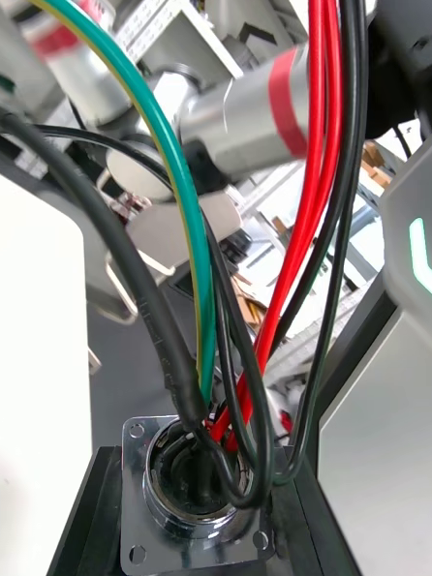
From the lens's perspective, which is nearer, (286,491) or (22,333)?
(286,491)

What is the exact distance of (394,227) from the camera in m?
0.166

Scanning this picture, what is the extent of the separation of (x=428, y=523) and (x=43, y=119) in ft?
8.013

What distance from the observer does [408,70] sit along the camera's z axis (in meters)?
0.231

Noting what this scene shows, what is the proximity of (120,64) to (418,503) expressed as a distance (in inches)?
6.67

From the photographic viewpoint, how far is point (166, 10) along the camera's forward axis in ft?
6.224

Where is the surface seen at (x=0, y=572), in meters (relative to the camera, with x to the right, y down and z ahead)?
(-0.206, 0.273, 0.356)

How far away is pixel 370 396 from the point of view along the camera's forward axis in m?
0.166

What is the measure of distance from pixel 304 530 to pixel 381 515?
93 millimetres

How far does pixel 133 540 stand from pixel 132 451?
20mm

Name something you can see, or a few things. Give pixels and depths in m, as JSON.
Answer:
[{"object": "flanged socket", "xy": [194, 501], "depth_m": 0.090}]

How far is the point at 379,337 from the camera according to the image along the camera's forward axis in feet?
0.570

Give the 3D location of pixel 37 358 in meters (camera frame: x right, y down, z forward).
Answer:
(-0.260, 0.103, 0.546)

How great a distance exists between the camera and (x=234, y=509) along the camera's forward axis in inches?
3.50

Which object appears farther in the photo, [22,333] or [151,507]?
[22,333]

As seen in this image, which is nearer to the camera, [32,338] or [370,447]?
[370,447]

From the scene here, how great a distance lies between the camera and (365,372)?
0.559 feet

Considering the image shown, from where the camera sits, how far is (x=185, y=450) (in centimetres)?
9.5
